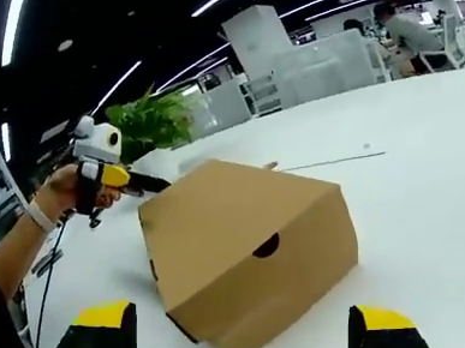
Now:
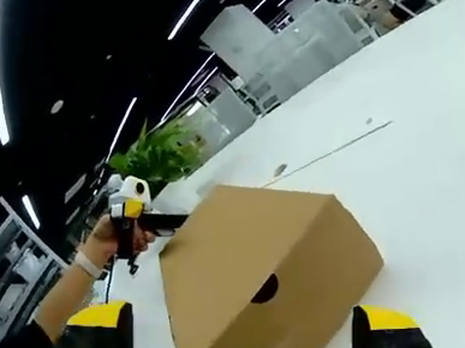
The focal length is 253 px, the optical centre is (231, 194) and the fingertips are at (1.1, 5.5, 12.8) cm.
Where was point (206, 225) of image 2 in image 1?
[197, 189]
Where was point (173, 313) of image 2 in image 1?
[156, 257]
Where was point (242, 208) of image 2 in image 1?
[239, 181]
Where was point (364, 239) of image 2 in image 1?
[351, 233]
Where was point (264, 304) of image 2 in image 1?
[263, 259]
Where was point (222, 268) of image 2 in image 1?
[217, 225]
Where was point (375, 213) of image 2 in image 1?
[358, 220]
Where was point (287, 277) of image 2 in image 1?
[286, 241]
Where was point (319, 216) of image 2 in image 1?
[322, 198]
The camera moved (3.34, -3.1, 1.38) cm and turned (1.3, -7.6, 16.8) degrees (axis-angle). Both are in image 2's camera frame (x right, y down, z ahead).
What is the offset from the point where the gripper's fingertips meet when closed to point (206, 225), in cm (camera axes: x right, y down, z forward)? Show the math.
Same point in image 1: (197, 189)
Lens distortion: small
Without the rotation = (197, 189) rotated by (-1.3, 7.6, -16.8) degrees = (231, 200)
Parallax in x = 231 − 206 = 25 px
Pixels from centre = 231 − 231 = 0 px
Depth = (focal length × move right − pixels from centre × move ahead) / parallax = (253 × 3.34 − 0 × 1.38) / 25 = (845.02 − 0) / 25 = 845.02 / 25 = 33.8 cm
Right of the camera ≈ -3.5 cm
Down from the camera ≈ 4.1 cm
From the fingertips = (right, down, depth) − fingertips = (-3.5, 4.1, 33.8) − (1.1, 5.5, 12.8) = (-4.6, -1.4, 21.0) cm
Between the fingers? no
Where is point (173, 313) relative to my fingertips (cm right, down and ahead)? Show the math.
Same point in image 1: (156, 257)
Lens distortion: too large to triangulate
Estimated depth ≈ 21.3 cm
Right of the camera ≈ -5.4 cm
Down from the camera ≈ 11.2 cm
From the fingertips = (right, down, depth) − fingertips = (-5.4, 11.2, 21.3) − (1.1, 5.5, 12.8) = (-6.5, 5.7, 8.5) cm
Between the fingers? no
